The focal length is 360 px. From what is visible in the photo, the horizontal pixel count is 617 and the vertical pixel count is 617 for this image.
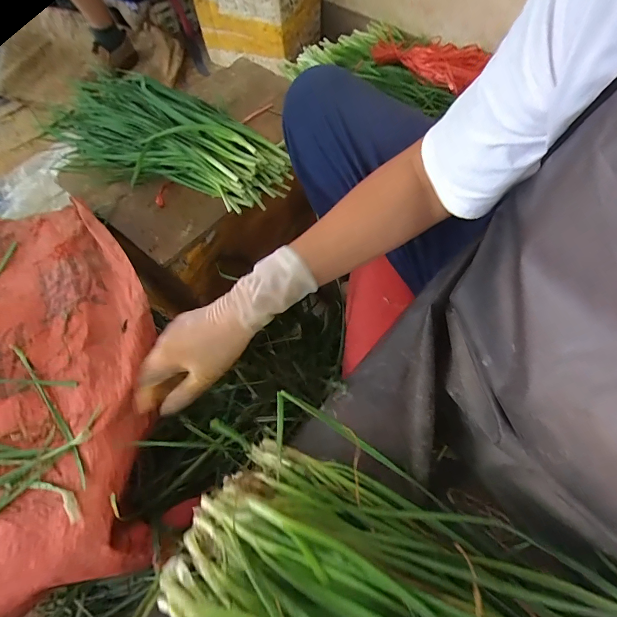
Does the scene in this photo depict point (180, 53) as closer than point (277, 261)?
No

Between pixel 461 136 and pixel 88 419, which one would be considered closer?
pixel 461 136

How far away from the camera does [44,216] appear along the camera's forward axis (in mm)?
519

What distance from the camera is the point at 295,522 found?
0.25 metres

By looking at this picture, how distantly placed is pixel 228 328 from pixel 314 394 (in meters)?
0.30

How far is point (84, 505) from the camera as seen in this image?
355mm

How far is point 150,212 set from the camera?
1.971 feet

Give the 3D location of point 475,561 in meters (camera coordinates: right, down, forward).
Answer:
(0.122, 0.185, 0.264)

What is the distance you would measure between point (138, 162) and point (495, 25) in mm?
1134

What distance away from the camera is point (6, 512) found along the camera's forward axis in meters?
0.36

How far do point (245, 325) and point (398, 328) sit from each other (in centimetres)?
17.9

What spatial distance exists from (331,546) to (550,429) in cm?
15.7

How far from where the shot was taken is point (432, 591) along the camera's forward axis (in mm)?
236

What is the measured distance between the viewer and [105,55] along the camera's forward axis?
47.92 inches

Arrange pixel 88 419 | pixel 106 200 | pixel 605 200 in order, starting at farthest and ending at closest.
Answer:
pixel 106 200, pixel 88 419, pixel 605 200

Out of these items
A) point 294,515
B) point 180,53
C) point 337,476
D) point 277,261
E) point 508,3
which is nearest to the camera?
point 294,515

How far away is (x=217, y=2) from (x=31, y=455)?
1.26 meters

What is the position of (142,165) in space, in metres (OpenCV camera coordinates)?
(-0.277, -0.239, 0.611)

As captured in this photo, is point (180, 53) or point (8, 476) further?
point (180, 53)

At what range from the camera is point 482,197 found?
0.966ft

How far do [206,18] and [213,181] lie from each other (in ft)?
3.12

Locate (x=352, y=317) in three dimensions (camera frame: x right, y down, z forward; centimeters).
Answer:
(7.0, 1.4, 58.5)

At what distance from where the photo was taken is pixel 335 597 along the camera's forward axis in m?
0.23
